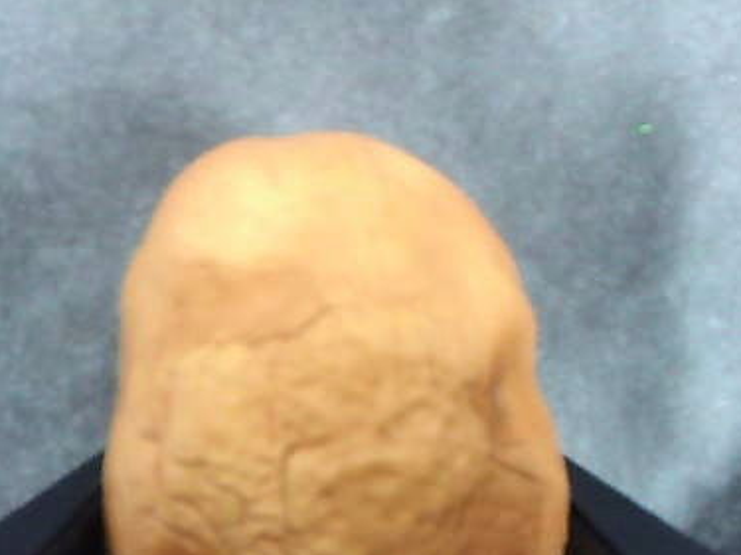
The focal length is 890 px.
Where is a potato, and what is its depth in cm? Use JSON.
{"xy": [330, 461], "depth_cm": 8.4}
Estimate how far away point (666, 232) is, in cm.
15.4
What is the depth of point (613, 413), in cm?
15.4
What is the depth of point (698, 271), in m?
0.154
